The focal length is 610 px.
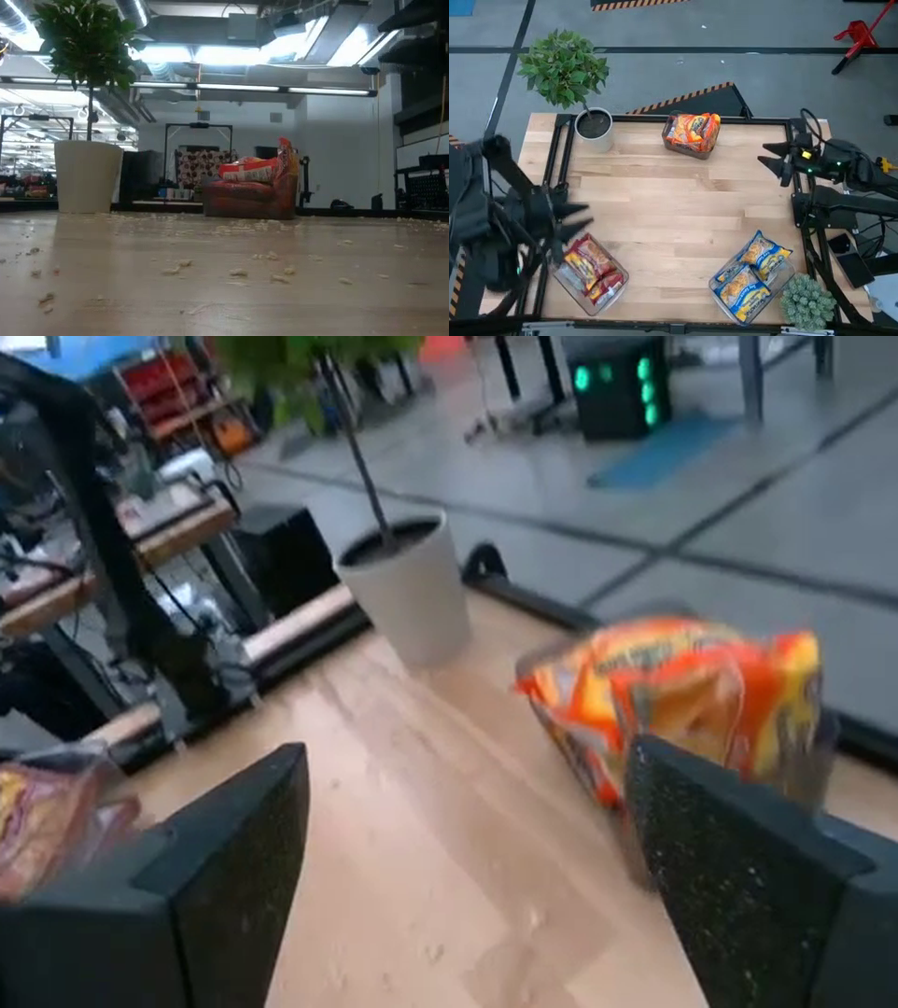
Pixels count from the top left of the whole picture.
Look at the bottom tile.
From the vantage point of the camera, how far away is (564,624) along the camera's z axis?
0.668m

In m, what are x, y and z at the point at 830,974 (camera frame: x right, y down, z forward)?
(0.038, 0.030, 0.063)

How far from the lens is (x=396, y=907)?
0.442m

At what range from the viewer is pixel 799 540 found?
2322 millimetres

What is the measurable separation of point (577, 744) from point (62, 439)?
58.2 centimetres

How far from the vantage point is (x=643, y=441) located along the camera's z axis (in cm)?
372.3

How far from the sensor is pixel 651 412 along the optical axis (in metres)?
3.775

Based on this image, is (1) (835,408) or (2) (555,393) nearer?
(1) (835,408)

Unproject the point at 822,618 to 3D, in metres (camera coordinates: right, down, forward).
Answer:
(1.142, -0.163, 1.937)

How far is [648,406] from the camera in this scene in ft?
12.297

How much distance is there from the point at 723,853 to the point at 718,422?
4050 millimetres

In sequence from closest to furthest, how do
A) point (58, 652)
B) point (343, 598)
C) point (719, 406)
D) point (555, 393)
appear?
point (343, 598), point (58, 652), point (719, 406), point (555, 393)

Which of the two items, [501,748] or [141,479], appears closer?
[501,748]

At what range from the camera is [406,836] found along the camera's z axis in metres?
0.496

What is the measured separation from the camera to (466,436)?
515.8 cm

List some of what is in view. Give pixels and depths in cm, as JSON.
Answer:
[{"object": "orange packets", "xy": [676, 700], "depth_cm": 31.2}]

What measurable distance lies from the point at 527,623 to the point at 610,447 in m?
3.537

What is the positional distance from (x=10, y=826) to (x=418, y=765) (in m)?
0.391
